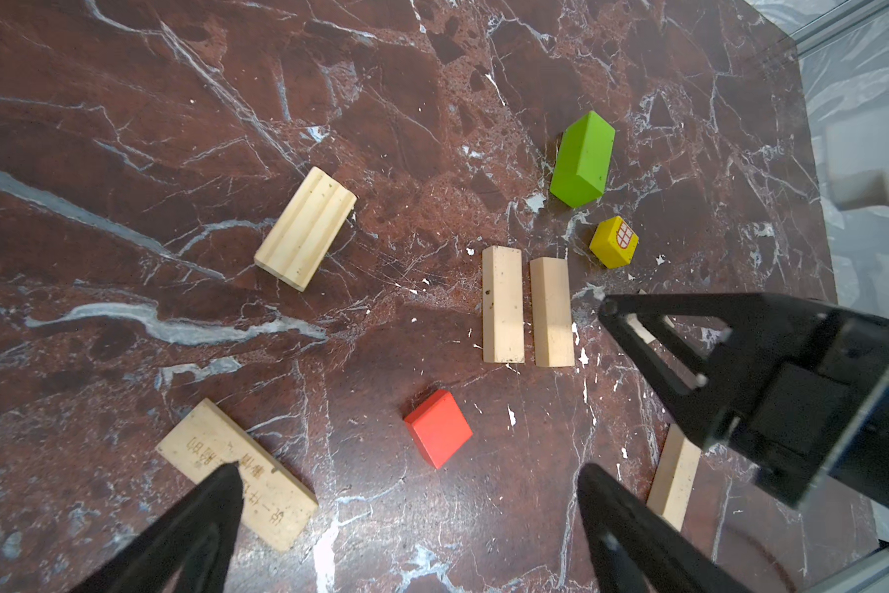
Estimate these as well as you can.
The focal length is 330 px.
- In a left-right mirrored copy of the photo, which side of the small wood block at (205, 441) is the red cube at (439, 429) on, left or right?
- Left
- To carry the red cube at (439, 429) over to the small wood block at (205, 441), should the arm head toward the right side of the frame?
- No
